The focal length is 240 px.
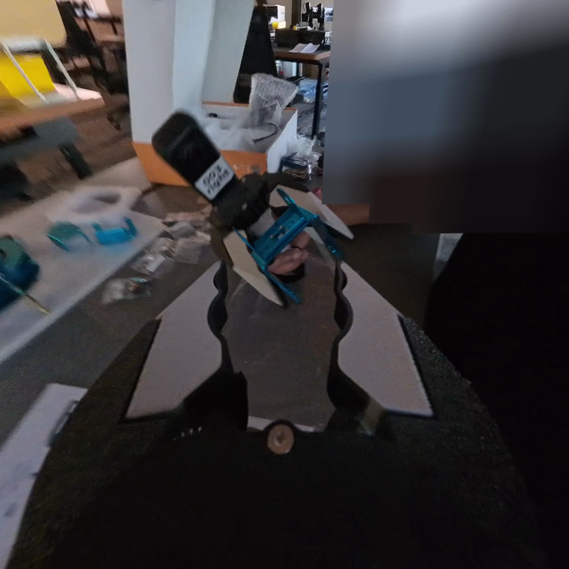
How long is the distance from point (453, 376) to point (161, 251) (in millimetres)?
423

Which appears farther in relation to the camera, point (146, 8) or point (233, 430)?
point (146, 8)

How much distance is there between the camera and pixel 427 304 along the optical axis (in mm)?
343

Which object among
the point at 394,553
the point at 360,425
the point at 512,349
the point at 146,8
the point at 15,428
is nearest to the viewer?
the point at 394,553

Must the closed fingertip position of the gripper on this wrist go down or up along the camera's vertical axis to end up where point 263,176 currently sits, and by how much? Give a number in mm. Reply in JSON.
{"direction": "up", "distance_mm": 102}

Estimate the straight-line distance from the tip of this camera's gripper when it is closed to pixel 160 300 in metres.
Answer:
0.258

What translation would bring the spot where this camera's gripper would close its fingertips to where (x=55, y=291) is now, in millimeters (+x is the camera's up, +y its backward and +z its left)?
(-25, -185, 324)

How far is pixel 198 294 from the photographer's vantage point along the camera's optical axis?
0.102 meters

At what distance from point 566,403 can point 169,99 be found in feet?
2.033

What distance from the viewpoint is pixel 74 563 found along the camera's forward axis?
3.7 cm

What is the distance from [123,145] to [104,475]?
326.5 centimetres

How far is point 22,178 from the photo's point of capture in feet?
3.669

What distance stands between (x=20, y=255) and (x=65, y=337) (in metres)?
0.108

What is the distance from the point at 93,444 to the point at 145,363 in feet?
0.073

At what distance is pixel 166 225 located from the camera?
440mm

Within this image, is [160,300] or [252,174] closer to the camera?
[252,174]

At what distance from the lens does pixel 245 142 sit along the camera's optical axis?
570 millimetres

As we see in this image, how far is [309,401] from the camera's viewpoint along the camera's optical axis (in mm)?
256

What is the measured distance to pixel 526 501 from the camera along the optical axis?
1.83 inches

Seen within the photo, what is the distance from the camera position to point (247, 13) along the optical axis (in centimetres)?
54.6

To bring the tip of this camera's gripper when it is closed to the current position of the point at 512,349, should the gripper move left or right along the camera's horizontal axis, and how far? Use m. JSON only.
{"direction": "right", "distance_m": 0.202}

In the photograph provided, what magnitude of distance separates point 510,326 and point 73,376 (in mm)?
448

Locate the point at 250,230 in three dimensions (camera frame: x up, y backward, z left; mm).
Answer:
(58, -253, 36)

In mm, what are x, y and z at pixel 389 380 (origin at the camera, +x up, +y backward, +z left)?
(-27, -68, -30)

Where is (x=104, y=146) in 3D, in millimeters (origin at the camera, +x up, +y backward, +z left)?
(1406, -2438, 1839)

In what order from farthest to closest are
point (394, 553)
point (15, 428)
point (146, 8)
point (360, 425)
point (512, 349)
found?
point (146, 8) → point (15, 428) → point (512, 349) → point (360, 425) → point (394, 553)

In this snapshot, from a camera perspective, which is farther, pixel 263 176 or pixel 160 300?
pixel 160 300
